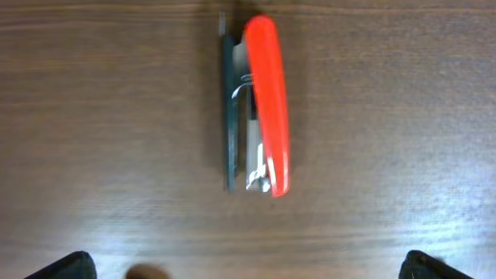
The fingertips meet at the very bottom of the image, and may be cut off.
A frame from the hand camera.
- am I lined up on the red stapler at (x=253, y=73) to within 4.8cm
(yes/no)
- yes
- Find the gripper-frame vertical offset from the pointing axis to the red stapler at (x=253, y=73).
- 0.037m up
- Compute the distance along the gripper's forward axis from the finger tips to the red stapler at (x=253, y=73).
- roughly 0.100m
